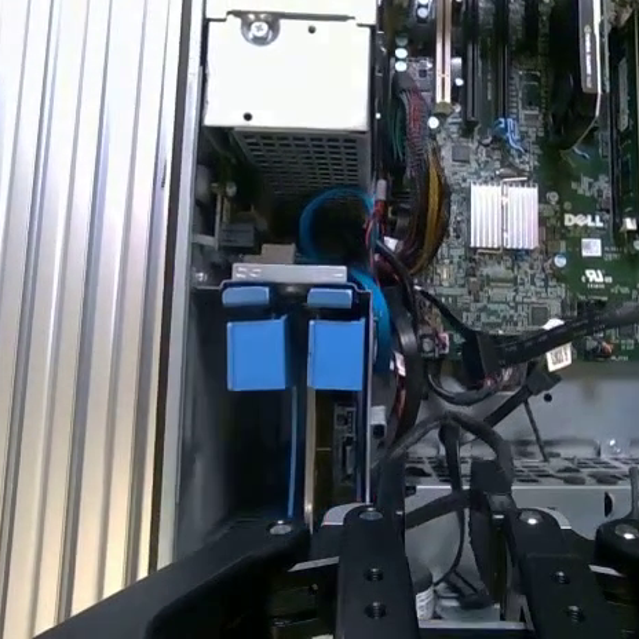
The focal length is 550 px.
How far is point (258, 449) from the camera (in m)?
0.330
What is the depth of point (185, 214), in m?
0.195
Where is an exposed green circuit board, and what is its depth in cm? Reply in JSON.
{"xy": [583, 266], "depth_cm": 35.4}
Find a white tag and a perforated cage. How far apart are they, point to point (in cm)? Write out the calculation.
White tag: at (558, 357), depth ≈ 33.6 cm
Perforated cage: at (307, 163), depth ≈ 23.9 cm
Gap across the image ≈ 16.7 cm
Depth gap = 33.6 − 23.9 = 9.7 cm
Distance = √(gap across the image² + depth gap²) = √(16.7² + 9.7²) = 19.3 cm
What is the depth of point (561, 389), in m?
0.359
